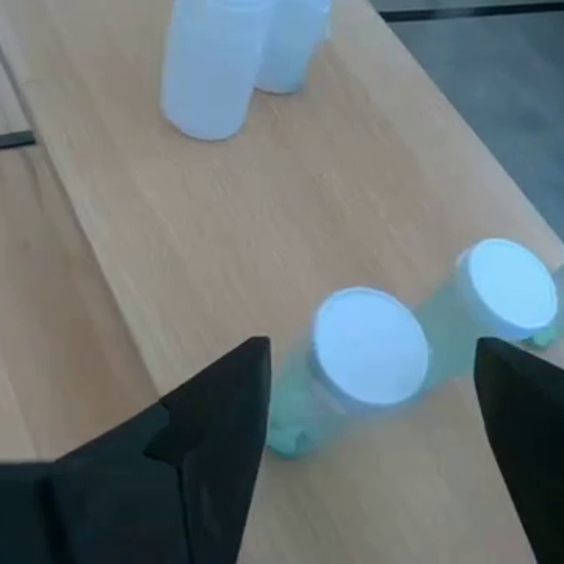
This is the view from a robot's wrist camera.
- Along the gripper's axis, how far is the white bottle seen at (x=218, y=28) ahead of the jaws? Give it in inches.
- Close to 3.3 inches.
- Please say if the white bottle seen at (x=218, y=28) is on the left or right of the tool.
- It's left for the white bottle seen at (x=218, y=28).
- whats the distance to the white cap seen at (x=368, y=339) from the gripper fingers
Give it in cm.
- Looks like 0.7 centimeters.
